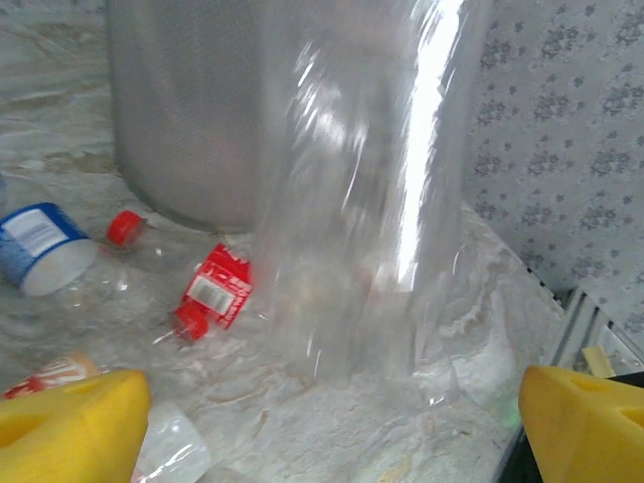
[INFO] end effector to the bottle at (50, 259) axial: 173 mm
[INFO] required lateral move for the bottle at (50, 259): left
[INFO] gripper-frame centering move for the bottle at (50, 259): 198 mm left; 58 mm down
